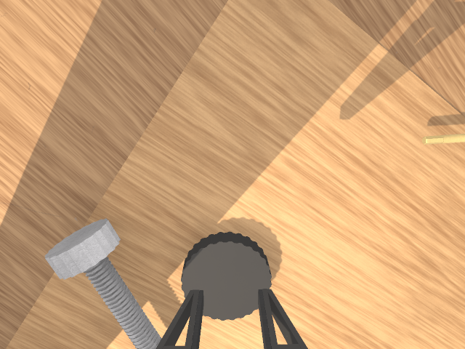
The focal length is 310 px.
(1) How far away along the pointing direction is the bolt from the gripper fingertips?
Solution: 5.1 cm
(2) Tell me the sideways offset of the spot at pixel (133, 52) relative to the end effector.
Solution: Left: 5.5 cm
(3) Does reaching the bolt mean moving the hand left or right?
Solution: Left
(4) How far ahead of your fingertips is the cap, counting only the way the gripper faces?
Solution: 6.4 cm
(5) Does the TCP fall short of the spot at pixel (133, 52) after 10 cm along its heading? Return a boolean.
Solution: False
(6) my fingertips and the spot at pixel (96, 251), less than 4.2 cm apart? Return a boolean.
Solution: False
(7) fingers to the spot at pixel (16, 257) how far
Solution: 16.4 cm
